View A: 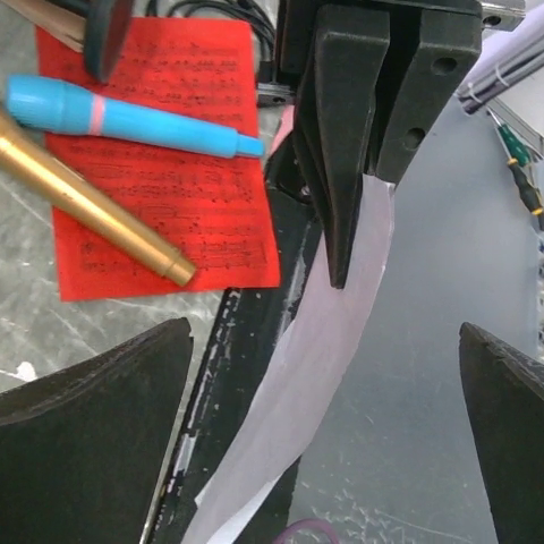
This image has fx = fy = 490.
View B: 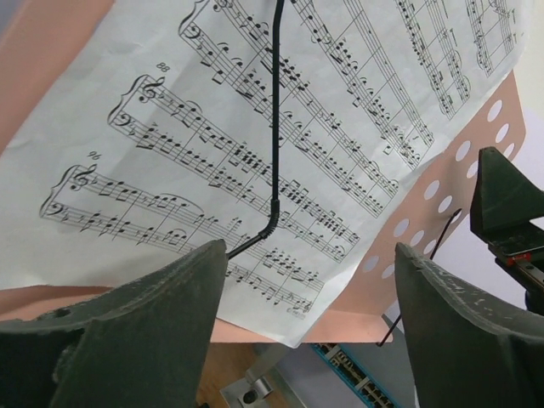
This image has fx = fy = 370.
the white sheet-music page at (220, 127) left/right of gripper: Left.
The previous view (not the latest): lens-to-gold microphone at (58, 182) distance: 0.392 metres.
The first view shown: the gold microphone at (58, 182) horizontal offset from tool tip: Left by 0.226 metres.
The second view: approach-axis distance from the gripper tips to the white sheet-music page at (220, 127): 0.044 metres.
